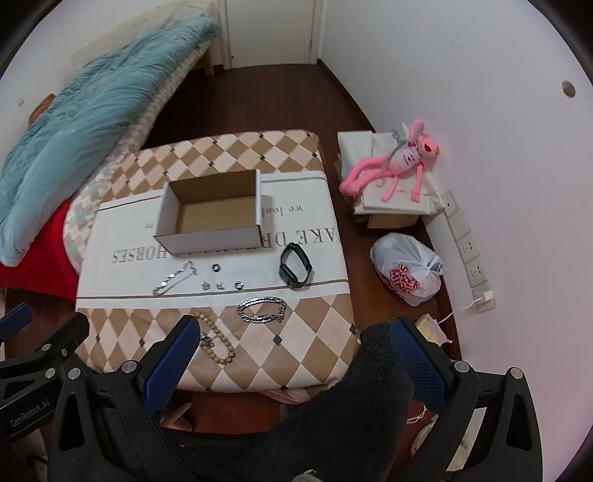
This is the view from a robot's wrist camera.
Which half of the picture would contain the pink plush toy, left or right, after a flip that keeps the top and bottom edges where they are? Left
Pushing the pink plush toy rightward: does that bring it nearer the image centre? No
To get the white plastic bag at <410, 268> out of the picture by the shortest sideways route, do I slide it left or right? Right
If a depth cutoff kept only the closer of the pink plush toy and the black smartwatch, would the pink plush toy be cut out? Yes
